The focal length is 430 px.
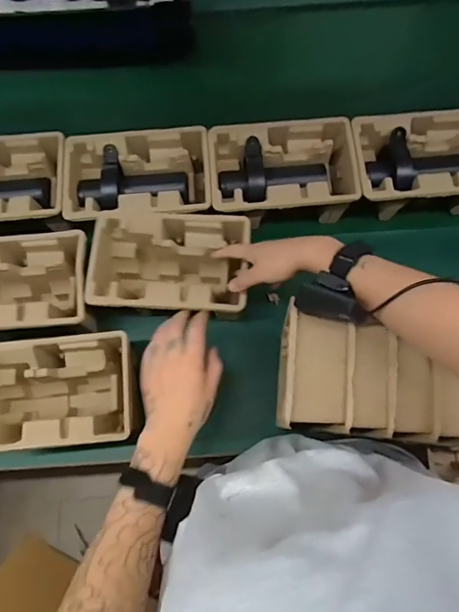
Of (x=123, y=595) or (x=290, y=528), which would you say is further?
(x=123, y=595)

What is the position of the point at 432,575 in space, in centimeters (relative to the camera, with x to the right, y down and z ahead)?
(9.6, 12.7, 20.3)

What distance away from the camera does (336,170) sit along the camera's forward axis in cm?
71.2

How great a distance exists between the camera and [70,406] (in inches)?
26.45

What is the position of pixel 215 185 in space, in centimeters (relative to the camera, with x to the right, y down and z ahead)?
(-2.1, -18.3, 65.5)

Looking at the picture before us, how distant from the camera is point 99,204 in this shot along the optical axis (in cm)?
66.5

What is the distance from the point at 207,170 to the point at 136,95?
1.295ft

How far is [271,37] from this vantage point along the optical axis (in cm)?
128.6

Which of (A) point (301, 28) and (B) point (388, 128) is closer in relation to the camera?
(B) point (388, 128)

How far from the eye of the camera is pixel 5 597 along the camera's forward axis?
558 millimetres

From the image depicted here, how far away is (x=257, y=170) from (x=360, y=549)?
21.40 inches

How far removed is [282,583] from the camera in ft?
0.759

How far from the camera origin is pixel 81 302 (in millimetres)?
604

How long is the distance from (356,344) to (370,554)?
0.847 feet

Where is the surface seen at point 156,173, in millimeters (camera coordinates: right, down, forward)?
(-120, -216, 702)

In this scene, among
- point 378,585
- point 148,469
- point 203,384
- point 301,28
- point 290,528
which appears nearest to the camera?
point 378,585

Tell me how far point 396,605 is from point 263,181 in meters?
0.564

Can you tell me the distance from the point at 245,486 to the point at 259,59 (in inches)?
52.50

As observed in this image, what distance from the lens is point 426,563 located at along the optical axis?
209 mm

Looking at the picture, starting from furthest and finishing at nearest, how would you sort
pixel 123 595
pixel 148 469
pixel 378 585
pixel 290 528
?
1. pixel 148 469
2. pixel 123 595
3. pixel 290 528
4. pixel 378 585

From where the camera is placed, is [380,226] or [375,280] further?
[380,226]

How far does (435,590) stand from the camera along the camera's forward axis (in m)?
0.195

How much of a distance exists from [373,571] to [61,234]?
56.4 centimetres
